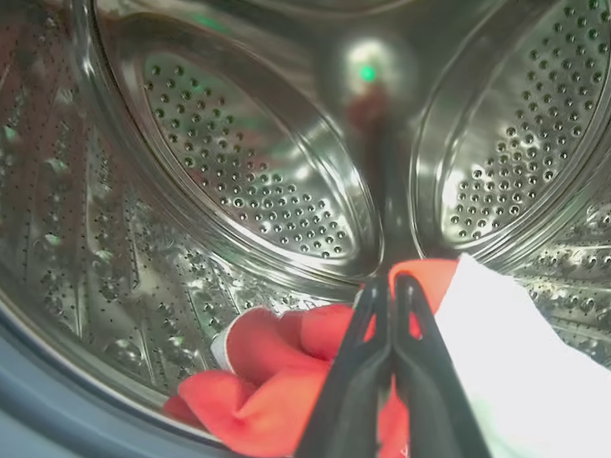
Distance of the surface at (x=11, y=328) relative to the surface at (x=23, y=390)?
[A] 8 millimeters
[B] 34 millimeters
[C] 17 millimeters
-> B
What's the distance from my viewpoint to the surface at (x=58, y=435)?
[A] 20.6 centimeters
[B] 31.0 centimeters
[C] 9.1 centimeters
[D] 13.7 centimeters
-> A
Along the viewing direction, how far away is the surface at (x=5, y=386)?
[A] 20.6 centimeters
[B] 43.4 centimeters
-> A
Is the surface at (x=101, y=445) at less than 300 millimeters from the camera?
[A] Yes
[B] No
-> A
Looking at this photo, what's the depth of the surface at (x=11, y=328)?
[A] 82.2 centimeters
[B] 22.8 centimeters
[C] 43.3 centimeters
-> B
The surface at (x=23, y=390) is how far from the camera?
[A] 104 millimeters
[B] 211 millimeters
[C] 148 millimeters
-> B
